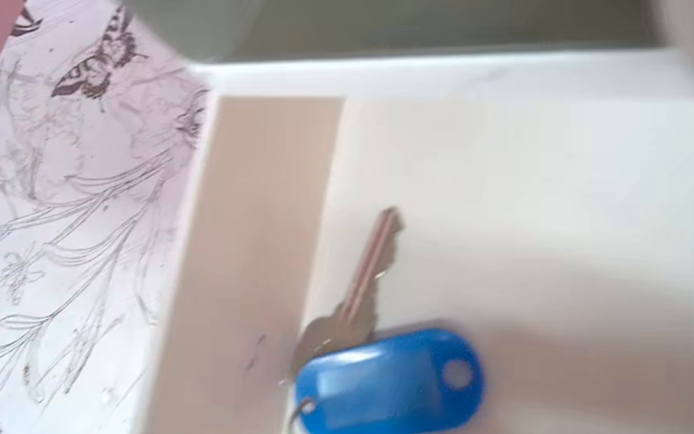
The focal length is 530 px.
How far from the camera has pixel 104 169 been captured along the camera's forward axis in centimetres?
32.2

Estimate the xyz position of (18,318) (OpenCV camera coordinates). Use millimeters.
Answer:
(-203, 59, 311)

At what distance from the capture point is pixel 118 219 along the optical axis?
30.3 centimetres

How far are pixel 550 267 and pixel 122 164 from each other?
277 mm

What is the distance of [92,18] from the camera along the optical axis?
382 millimetres

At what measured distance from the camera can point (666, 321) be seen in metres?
0.094

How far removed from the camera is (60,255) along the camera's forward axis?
31.3 cm

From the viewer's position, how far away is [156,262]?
280mm

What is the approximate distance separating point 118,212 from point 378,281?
0.222 metres

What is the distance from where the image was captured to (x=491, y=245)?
4.73 inches

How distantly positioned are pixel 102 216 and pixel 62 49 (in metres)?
0.156

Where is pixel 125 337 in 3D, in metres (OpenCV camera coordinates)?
(-0.118, 0.060, 0.273)

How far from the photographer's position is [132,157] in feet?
1.033
